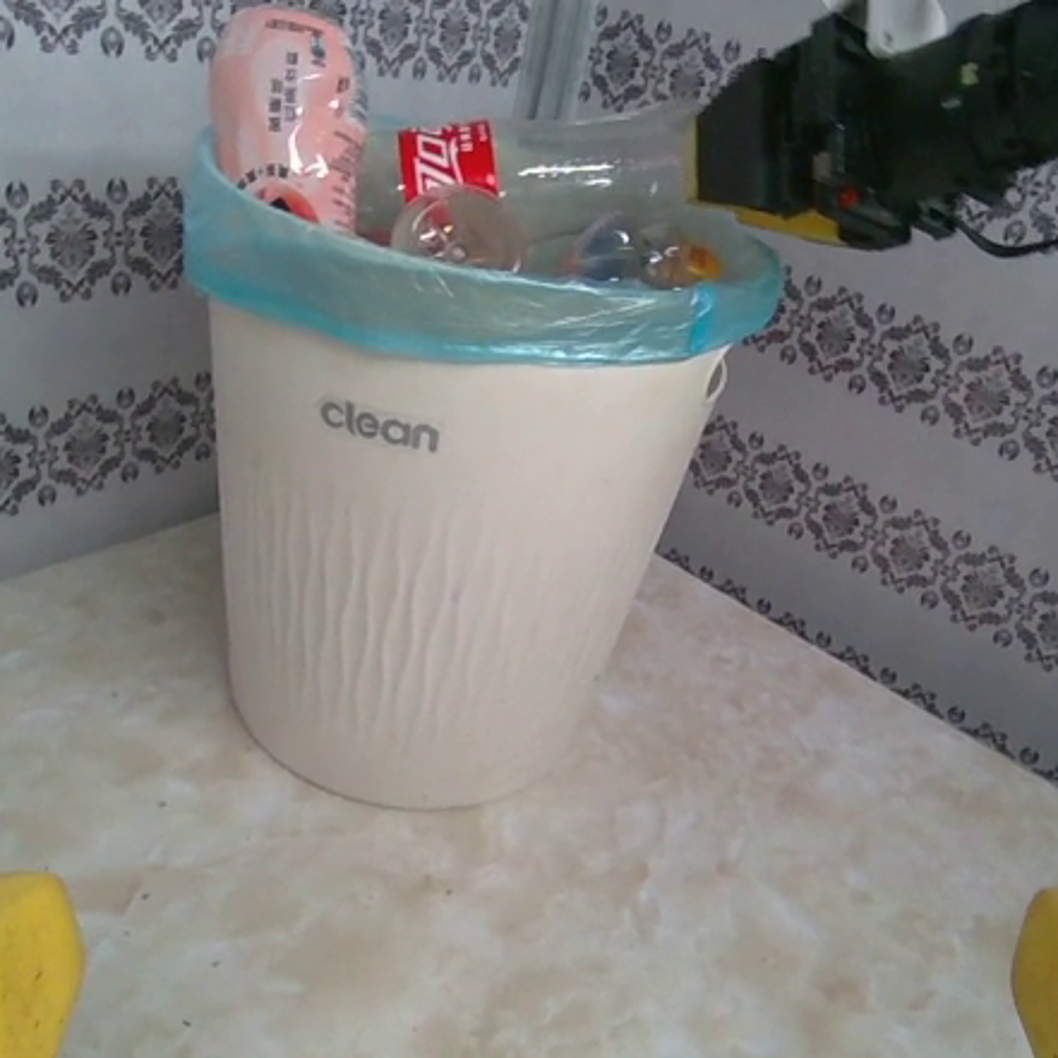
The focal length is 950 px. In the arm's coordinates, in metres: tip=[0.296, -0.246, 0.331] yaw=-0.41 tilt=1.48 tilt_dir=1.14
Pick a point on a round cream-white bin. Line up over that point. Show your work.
Round cream-white bin: at (442, 529)
Going straight down, the gripper lands: below the picture
Gap right in the picture ≈ -0.021 m
Gap up in the picture ≈ 0.293 m
Picture right, in the arm's axes = (cos(yaw), sin(yaw)) = (cos(-0.41), sin(-0.41)) = (0.917, -0.399)
Picture up, in the arm's axes = (-sin(yaw), cos(yaw)) = (0.399, 0.917)
Move = gap right × picture right + gap up × picture up = -0.021 × (0.917, -0.399) + 0.293 × (0.399, 0.917) = (0.098, 0.277) m
Goal = tip + move = (0.296, -0.246) + (0.098, 0.277) = (0.394, 0.031) m
Length of the move = √(0.098² + 0.277²) = 0.294 m
Lined up to begin with (within 0.02 m)? 0.294 ≥ 0.02, so no
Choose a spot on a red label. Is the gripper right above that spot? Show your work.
Red label: at (452, 154)
Going straight down, the gripper lands: below the picture
Gap right in the picture ≈ -0.049 m
Gap up in the picture ≈ 0.427 m
Picture right, in the arm's axes = (cos(yaw), sin(yaw)) = (cos(-0.41), sin(-0.41)) = (0.917, -0.399)
Picture up, in the arm's axes = (-sin(yaw), cos(yaw)) = (0.399, 0.917)
Move = gap right × picture right + gap up × picture up = -0.049 × (0.917, -0.399) + 0.427 × (0.399, 0.917) = (0.125, 0.411) m
Goal = tip + move = (0.296, -0.246) + (0.125, 0.411) = (0.421, 0.165) m
Length of the move = √(0.125² + 0.411²) = 0.430 m
Lined up (within 0.02 m)? 0.430 ≥ 0.02, so no
